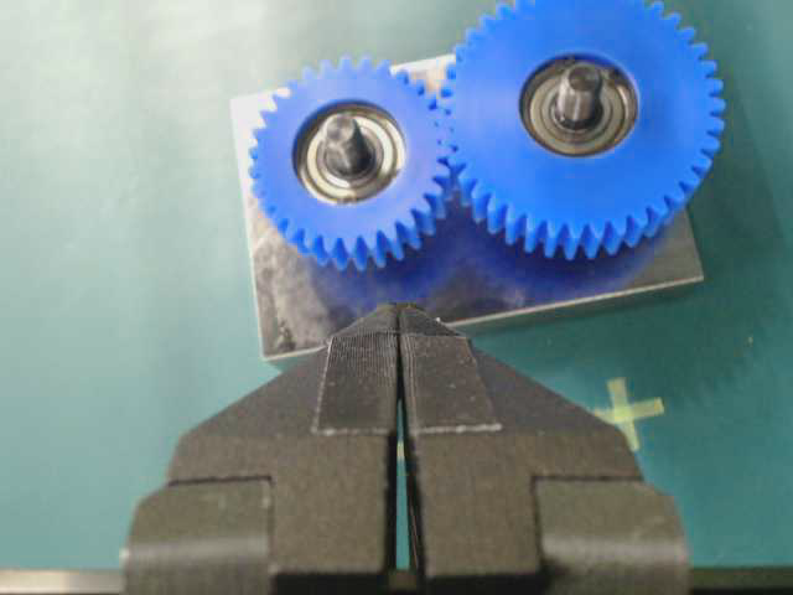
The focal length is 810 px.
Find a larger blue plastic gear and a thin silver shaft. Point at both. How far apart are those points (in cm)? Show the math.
Larger blue plastic gear: at (549, 198), depth ≈ 23.0 cm
Thin silver shaft: at (348, 155), depth ≈ 23.2 cm
Difference in the image plane ≈ 5.9 cm
Depth difference = 23.2 − 23.0 = 0.2 cm
Straight-line distance = √(difference in the image plane² + depth difference²) = √(5.9² + 0.2²) = 5.9 cm
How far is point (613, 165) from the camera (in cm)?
23.0
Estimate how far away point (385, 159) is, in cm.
24.0
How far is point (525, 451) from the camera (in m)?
0.089
